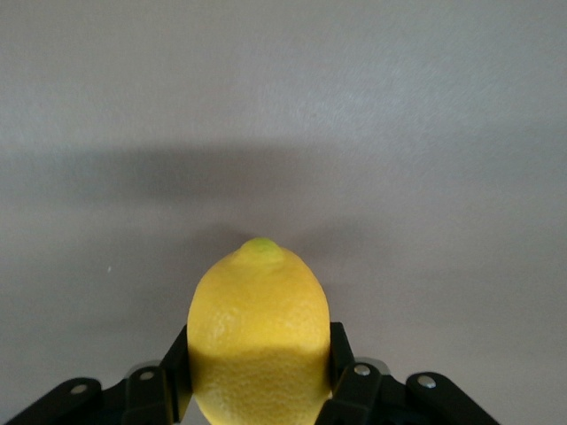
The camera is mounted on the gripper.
Judging from the image, how far is the spot at pixel (368, 131) from the spot at pixel (196, 197) (centimeters)?
10.1
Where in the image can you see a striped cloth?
striped cloth not visible
i need the depth for the lemon @ (259, 341)
Use centimeters.
12.5
